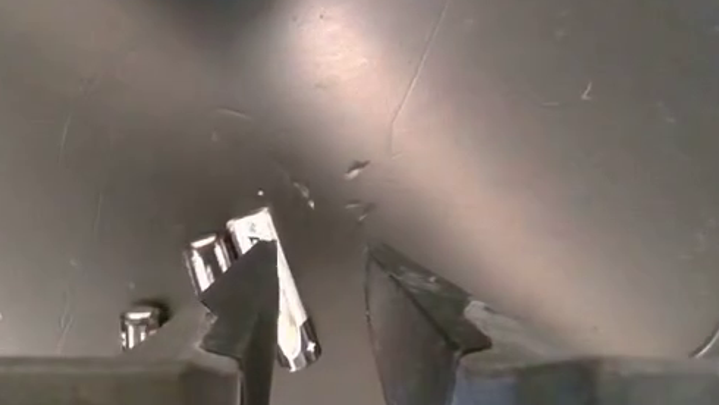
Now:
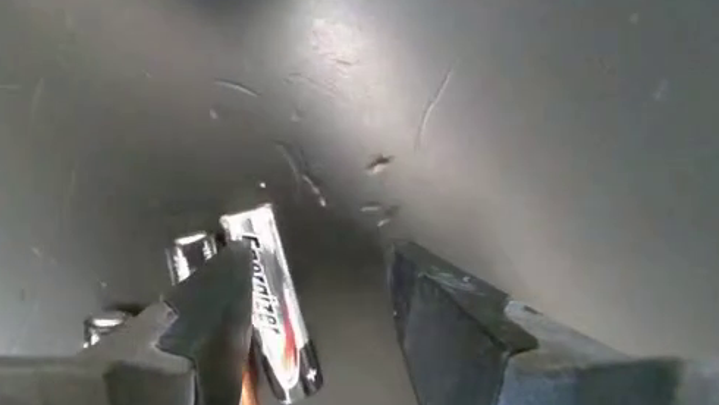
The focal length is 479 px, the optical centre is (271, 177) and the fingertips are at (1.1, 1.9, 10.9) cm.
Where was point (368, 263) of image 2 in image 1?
[353, 252]
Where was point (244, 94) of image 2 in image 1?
[239, 118]
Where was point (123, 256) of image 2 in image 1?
[147, 260]
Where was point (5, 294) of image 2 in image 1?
[49, 298]
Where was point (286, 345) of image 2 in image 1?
[288, 322]
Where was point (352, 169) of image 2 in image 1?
[334, 174]
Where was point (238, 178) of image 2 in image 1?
[239, 188]
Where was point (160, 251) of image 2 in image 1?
[178, 253]
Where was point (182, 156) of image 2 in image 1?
[190, 173]
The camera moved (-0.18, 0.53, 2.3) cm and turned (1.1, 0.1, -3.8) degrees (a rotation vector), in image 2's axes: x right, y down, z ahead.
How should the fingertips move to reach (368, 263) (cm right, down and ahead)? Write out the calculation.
In image 1: (353, 252)
Lens distortion: small
With the camera's turn undone = (353, 252) rotated by (-1.1, -0.1, 3.8) degrees = (347, 267)
Parallax in x = 347 − 368 = -21 px
Pixels from centre = 347 − 271 = 76 px
Depth = (focal length × move right − pixels from centre × move ahead) / parallax = (479 × (-0.18) − 76 × 2.3) / (-21) = (-86.22 − 174.8) / (-21) = -261.02 / (-21) = 12.4 cm
Right of the camera = (x − centre x) × depth / focal length = (368 − 271) × 12.4 / 479 = 2.5 cm
Down from the camera = (y − centre y) × depth / focal length = (263 − 177) × 12.4 / 479 = 2.2 cm
Offset = (right, down, depth) − fingertips = (2.5, 2.2, 12.4) − (1.1, 1.9, 10.9) = (1.4, 0.3, 1.5) cm
Between the fingers? maybe
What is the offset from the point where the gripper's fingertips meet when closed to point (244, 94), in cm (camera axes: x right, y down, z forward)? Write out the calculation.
In image 1: (239, 118)
Lens distortion: small
With the camera's turn undone = (239, 118) rotated by (-1.1, -0.1, 3.8) degrees = (242, 125)
Parallax in y = 125 − 94 = 31 px
Pixels from centre = 125 − 177 = -52 px
Depth = (focal length × move down − pixels from centre × move ahead) / parallax = (479 × 0.53 − (-52) × 2.3) / 31 = (253.87 − (-119.6)) / 31 = 373.47 / 31 = 12.0 cm
Right of the camera = (x − centre x) × depth / focal length = (244 − 271) × 12.0 / 479 = -0.7 cm
Down from the camera = (y − centre y) × depth / focal length = (94 − 177) × 12.0 / 479 = -2.1 cm
Offset = (right, down, depth) − fingertips = (-0.7, -2.1, 12.0) − (1.1, 1.9, 10.9) = (-1.8, -4.0, 1.1) cm
Between the fingers? no
